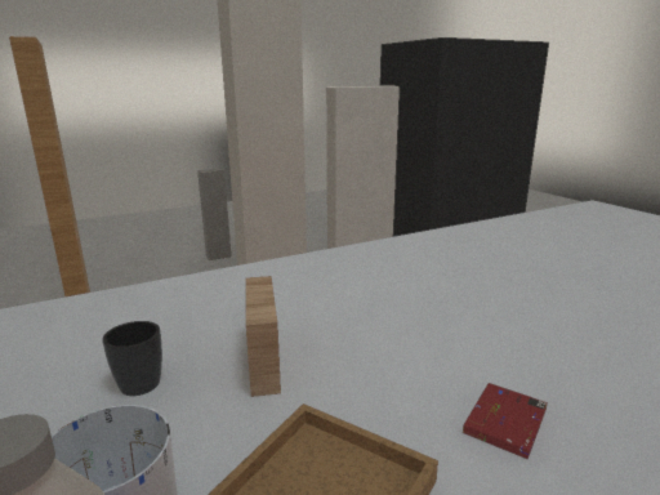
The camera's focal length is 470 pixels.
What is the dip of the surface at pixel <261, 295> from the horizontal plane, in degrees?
0 degrees.
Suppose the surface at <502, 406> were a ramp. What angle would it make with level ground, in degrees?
0 degrees.
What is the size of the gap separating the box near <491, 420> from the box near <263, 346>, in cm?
16.7 centimeters.
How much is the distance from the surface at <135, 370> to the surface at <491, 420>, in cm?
31.8 centimeters.
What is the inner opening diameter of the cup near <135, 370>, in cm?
4.4 centimeters.
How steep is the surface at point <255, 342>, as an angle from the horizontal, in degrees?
90 degrees.
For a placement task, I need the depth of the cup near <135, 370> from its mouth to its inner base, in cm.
5.2 centimeters.
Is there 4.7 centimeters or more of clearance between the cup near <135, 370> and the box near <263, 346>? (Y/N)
Y.
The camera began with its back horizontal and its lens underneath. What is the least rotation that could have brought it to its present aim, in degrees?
70 degrees.
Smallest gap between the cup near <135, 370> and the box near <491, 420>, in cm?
28.3 centimeters.
